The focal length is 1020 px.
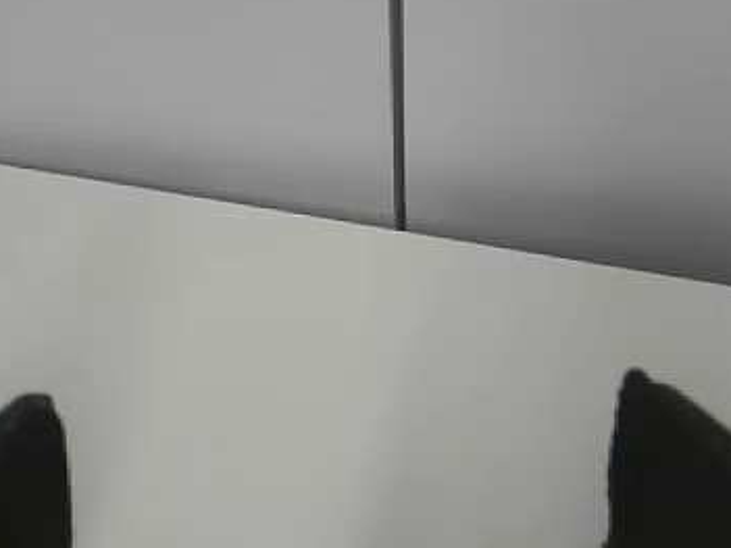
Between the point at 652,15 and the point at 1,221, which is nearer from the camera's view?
the point at 652,15

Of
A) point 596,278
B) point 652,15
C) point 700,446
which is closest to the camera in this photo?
point 700,446

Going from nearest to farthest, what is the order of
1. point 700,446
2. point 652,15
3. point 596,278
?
point 700,446 < point 652,15 < point 596,278

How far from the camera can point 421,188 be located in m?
0.382

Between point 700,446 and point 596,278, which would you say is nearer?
point 700,446

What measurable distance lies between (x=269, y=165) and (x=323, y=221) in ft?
0.129

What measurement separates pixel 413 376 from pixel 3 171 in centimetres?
18.1

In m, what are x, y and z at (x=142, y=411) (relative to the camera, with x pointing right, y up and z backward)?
(-0.073, -0.045, -0.335)

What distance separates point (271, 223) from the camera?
0.371 meters

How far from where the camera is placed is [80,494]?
1.054 feet

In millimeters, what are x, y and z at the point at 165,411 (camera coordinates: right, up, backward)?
(-65, -45, -335)

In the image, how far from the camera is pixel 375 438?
1.066 feet

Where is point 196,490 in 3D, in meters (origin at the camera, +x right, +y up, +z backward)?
(-0.052, -0.067, -0.320)

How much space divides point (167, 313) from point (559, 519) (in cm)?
14.7

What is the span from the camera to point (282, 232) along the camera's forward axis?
0.369 metres

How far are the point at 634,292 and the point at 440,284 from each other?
2.55 inches

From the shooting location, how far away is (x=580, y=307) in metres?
0.345

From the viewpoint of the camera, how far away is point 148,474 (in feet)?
1.062

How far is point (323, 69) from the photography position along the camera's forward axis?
1.110 ft

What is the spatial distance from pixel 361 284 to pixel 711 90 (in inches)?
5.10

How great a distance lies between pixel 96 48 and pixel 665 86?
195mm

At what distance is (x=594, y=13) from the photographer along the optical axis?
11.51 inches
